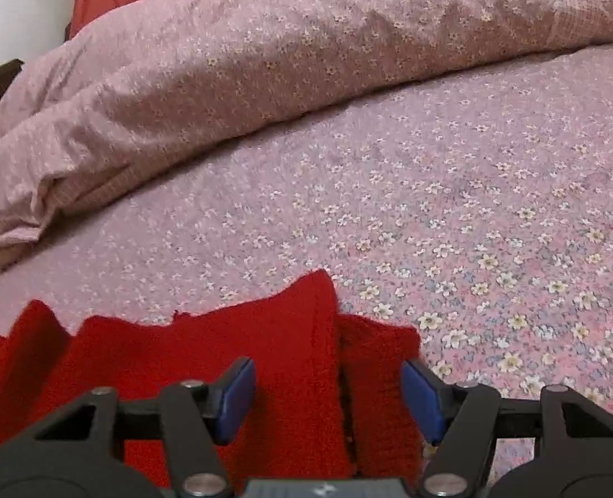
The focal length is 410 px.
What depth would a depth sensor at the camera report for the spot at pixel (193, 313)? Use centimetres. 29.5cm.
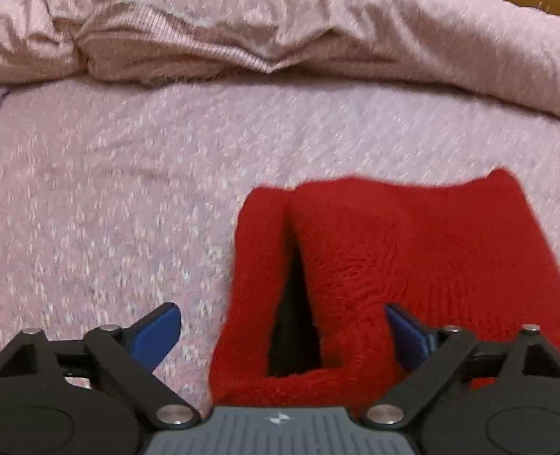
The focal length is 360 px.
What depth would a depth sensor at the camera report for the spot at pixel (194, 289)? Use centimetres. 25.4cm.
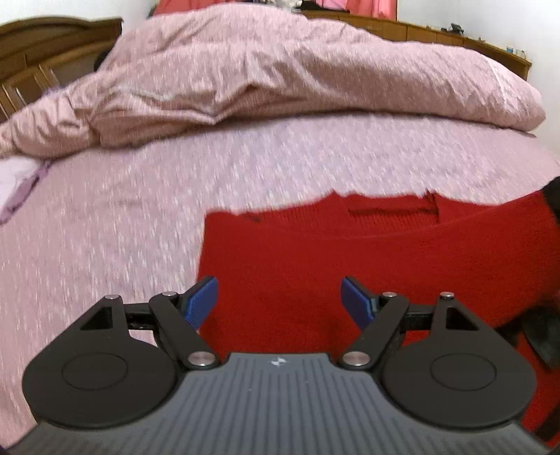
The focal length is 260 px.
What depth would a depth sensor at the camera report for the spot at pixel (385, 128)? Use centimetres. 48.8cm.
